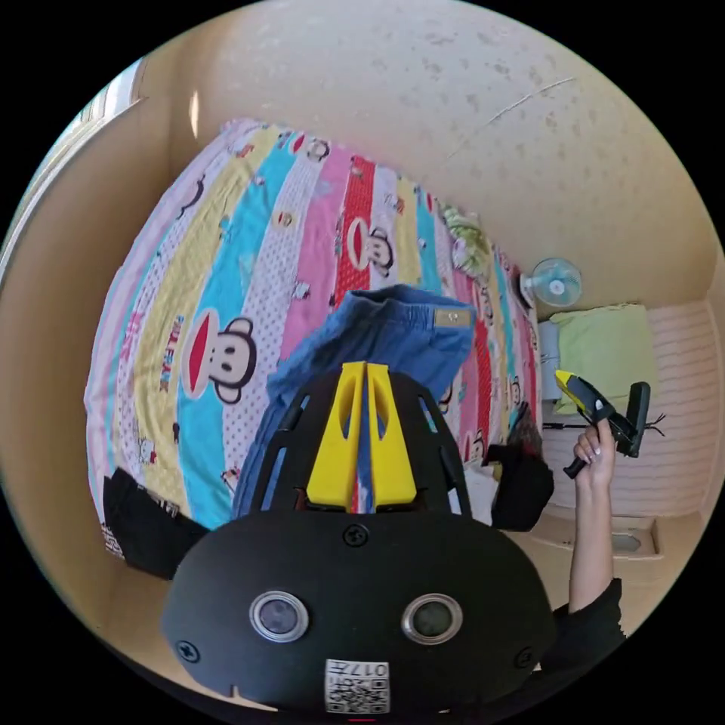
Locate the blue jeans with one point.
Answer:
(385, 332)

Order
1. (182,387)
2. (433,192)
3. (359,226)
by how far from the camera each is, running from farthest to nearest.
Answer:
(433,192) → (359,226) → (182,387)

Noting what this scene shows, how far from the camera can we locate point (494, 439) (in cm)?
81.9

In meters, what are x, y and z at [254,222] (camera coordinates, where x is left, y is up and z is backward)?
(0.305, 0.400, -0.445)

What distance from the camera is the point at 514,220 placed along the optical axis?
0.885 metres

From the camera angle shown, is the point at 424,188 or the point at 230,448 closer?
the point at 230,448

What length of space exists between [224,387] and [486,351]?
957 mm

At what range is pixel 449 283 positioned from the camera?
79.2 cm

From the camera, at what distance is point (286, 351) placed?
1.548 ft

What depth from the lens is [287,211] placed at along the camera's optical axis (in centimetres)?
49.1

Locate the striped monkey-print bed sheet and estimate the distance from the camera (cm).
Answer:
[226, 264], 41.1 cm

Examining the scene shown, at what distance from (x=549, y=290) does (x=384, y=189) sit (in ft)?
3.815

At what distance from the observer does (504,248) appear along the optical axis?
112.0 cm

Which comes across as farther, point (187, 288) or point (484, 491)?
point (484, 491)

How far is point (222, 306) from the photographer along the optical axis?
40.5 cm

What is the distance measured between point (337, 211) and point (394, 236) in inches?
8.78

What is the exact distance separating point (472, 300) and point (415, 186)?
638 millimetres

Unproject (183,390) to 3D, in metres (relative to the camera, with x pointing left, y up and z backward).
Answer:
(0.393, -0.043, -0.352)

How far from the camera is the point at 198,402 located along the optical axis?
0.366 meters
